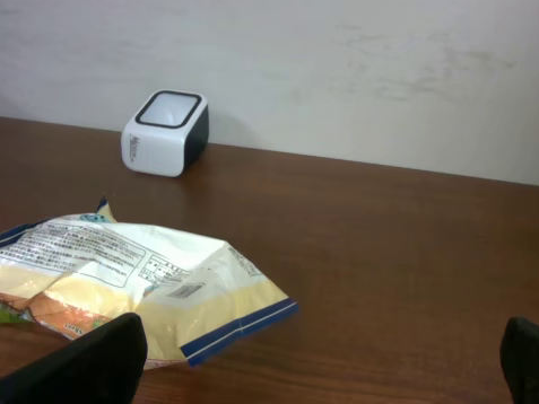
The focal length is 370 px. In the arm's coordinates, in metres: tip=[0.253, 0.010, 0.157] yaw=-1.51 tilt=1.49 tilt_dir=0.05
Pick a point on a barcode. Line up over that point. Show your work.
Barcode: at (185, 290)
Spot straight below the gripper: below the picture
Offset right in the picture ~ -0.085 m
Offset up in the picture ~ 0.124 m
Picture right, in the arm's axes = (cos(yaw), sin(yaw)) = (cos(-1.51), sin(-1.51)) = (0.061, -0.998)
Picture up, in the arm's axes = (-sin(yaw), cos(yaw)) = (0.998, 0.061)
Move = offset right * picture right + offset up * picture up = -0.085 * (0.061, -0.998) + 0.124 * (0.998, 0.061) = (0.119, 0.092) m
Goal = tip + move = (0.253, 0.010) + (0.119, 0.092) = (0.372, 0.102) m
Length of the move = sqrt(0.119**2 + 0.092**2) = 0.150 m
Lined up to begin with (within 0.02 m)? 0.150 >= 0.02, so no
